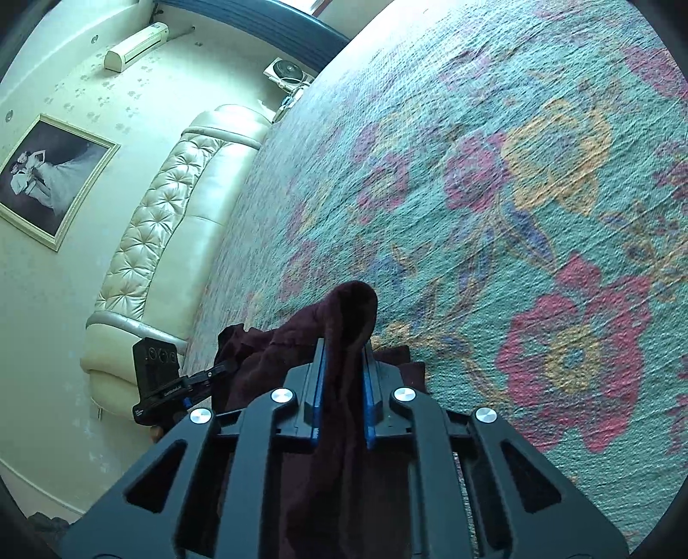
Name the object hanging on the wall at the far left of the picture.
A framed photograph
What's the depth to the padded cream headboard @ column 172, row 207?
The photo places the padded cream headboard @ column 172, row 207 at a depth of 119.0 cm.
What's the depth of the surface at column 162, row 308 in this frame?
The camera sees the surface at column 162, row 308 at a depth of 102.3 cm.
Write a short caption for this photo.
Gripper holding dark cloth in a bedroom
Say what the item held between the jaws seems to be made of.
It seems to be made of soft, dark maroon fabric.
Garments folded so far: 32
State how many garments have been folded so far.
32 garments
